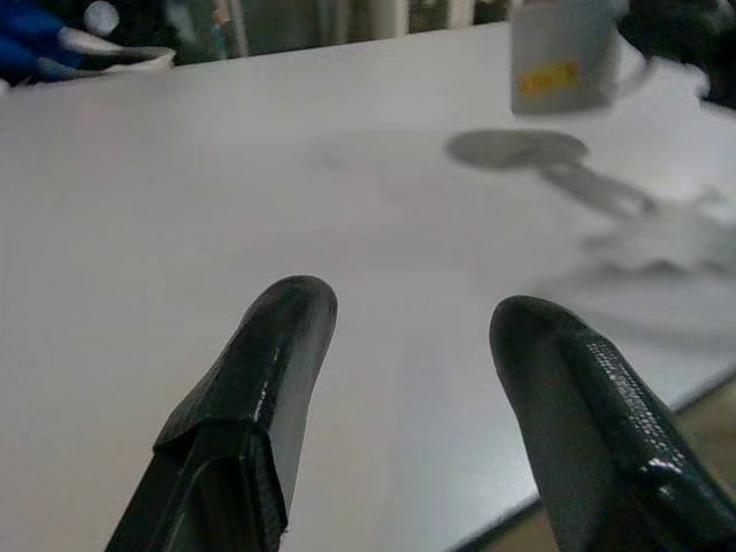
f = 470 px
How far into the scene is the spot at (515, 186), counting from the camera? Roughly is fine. The depth of the spot at (515, 186) is 31 centimeters.
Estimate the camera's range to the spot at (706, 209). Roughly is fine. From the viewpoint of this photo, the spot at (706, 209) is 28 centimeters away.
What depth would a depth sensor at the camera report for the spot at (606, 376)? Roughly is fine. Measured from the camera, the spot at (606, 376) is 7 centimeters away.
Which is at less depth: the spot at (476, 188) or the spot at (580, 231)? Looking at the spot at (476, 188) and the spot at (580, 231), the camera sits closer to the spot at (580, 231).
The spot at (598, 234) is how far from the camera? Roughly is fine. The distance between the camera and the spot at (598, 234) comes out to 26 centimeters.
